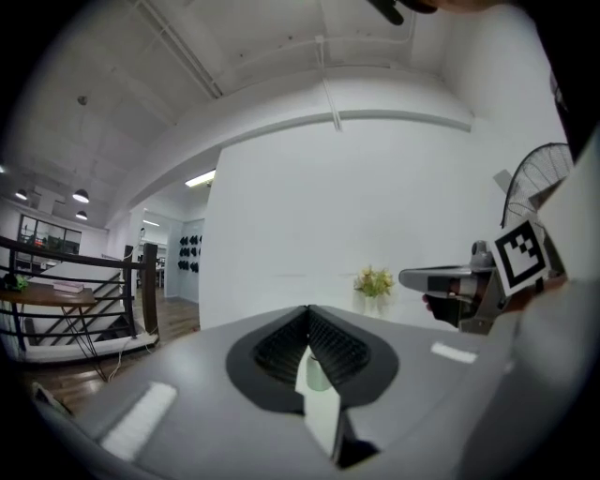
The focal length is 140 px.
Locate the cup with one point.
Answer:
[317,373]

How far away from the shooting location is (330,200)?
75.1 cm

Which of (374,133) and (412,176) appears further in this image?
(374,133)

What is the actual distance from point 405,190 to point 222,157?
1421 mm

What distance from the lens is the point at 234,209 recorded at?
90.5cm

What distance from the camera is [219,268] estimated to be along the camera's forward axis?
85.2cm

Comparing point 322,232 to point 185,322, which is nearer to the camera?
point 322,232

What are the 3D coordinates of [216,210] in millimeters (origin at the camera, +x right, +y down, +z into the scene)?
(-640, -215, 952)

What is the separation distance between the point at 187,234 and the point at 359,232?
512.7cm

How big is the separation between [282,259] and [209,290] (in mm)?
592

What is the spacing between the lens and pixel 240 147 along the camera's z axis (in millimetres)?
1031

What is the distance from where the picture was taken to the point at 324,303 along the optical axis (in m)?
0.66

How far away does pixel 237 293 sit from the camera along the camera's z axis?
0.79 m

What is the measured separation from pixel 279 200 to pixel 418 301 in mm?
933

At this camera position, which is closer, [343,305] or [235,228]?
[343,305]

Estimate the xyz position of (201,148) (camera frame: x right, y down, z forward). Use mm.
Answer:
(-1036, -935, 1125)

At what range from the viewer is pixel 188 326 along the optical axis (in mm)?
1844

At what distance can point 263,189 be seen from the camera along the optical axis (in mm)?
873
